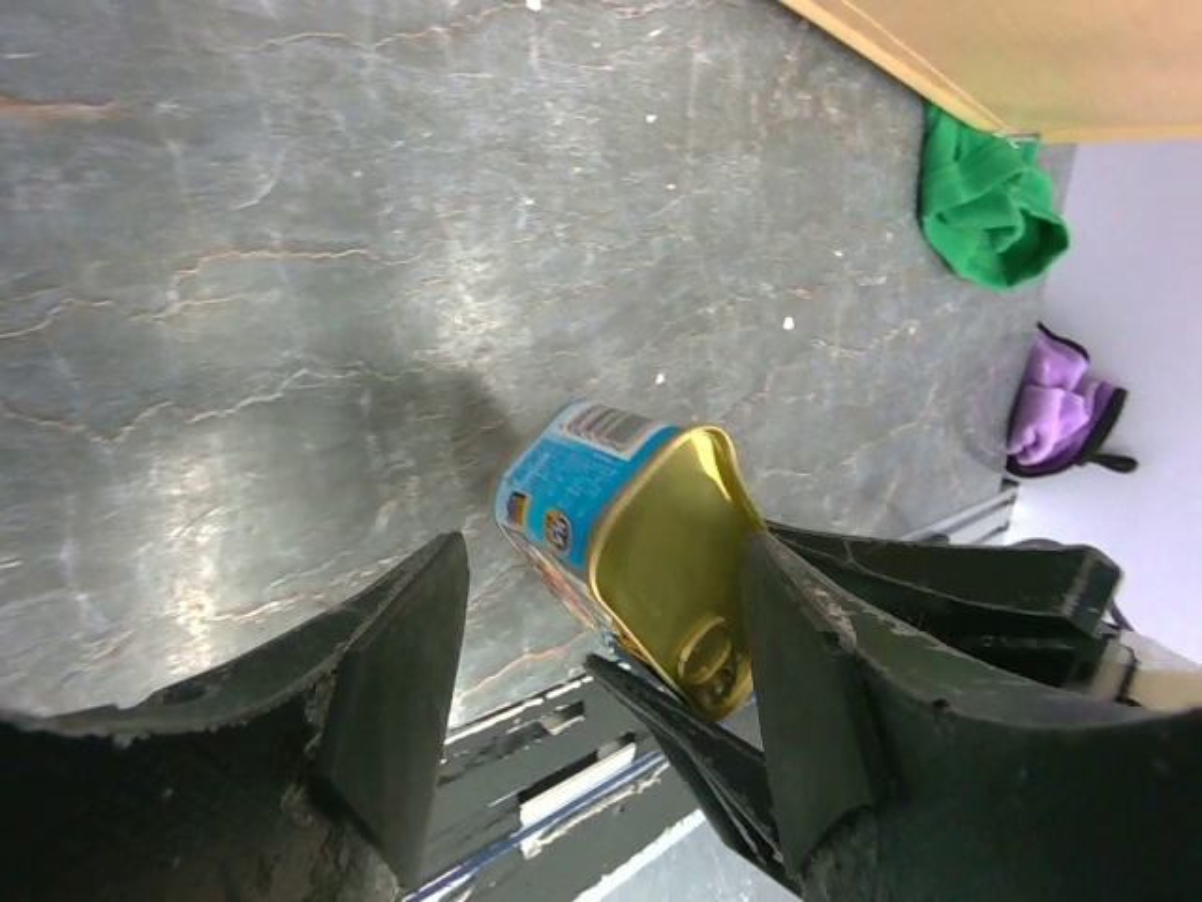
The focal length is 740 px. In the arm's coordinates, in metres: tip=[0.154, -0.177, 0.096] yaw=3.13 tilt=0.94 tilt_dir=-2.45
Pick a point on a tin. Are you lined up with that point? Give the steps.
Tin: at (628, 508)
Spot straight below the gripper: (369, 447)
Gap right in the image ≈ 0.028 m
Gap up in the image ≈ -0.006 m
Image right, in the arm's axes = (cos(yaw), sin(yaw)) = (cos(3.13), sin(3.13)) = (-1.000, 0.012)
Image up, in the arm's axes = (-sin(yaw), cos(yaw)) = (-0.012, -1.000)
Move = gap right × image right + gap up × image up = 0.028 × (-1.000, 0.012) + (-0.006) × (-0.012, -1.000) = (-0.028, 0.006) m
New position = tip + move = (0.154, -0.177) + (-0.028, 0.006) = (0.126, -0.171) m
Length of the move = √((-0.028)² + 0.006²) = 0.029 m
Lined up (within 0.02 m)? 0.029 ≥ 0.02, so no
